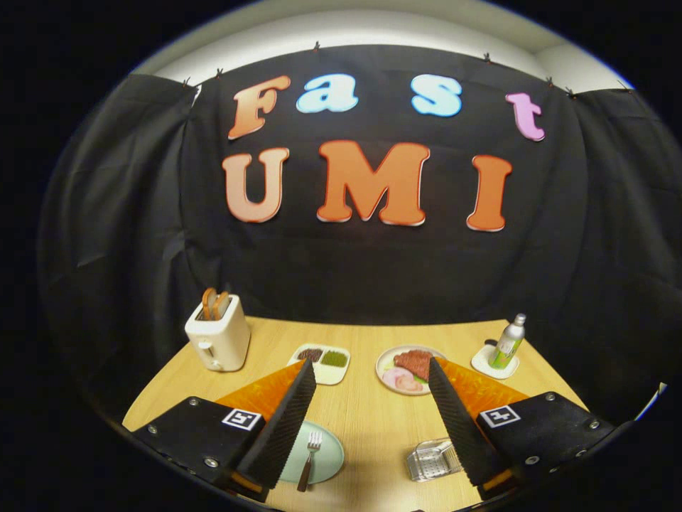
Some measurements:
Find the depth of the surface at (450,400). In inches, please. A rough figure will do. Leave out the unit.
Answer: 3
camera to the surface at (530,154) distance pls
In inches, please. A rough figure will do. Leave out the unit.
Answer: 23
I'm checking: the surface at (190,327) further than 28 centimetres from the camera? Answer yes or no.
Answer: yes
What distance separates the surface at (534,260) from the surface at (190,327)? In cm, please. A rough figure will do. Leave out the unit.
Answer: 118
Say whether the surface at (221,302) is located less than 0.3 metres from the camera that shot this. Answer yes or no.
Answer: no
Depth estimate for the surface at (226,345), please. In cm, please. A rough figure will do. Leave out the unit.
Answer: 50
